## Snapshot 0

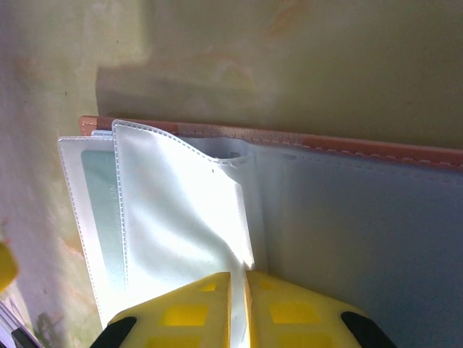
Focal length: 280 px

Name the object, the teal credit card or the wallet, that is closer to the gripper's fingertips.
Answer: the wallet
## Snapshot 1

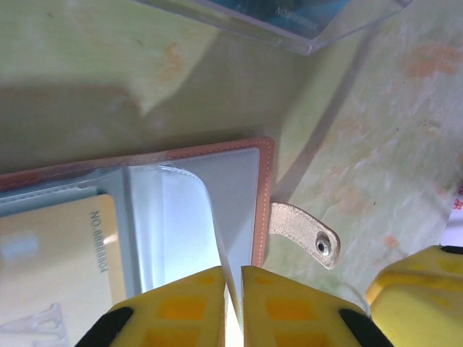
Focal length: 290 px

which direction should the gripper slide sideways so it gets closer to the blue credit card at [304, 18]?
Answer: right
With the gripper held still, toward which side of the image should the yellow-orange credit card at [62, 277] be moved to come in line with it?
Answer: right
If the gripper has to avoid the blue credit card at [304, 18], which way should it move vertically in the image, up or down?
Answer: down
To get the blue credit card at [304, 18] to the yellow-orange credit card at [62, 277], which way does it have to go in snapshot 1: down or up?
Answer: down
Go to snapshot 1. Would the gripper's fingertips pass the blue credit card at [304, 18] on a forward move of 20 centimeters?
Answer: yes
